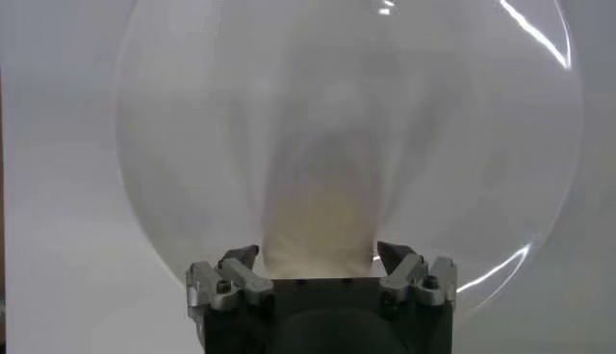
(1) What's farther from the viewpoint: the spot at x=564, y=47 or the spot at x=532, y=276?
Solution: spot at x=532, y=276
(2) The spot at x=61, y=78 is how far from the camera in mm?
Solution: 233
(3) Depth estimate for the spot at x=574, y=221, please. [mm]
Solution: 251
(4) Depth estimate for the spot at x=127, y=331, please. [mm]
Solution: 252
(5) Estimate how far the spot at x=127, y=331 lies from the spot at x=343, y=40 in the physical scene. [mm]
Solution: 282
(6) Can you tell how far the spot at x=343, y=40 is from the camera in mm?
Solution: 230
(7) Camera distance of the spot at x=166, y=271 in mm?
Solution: 249
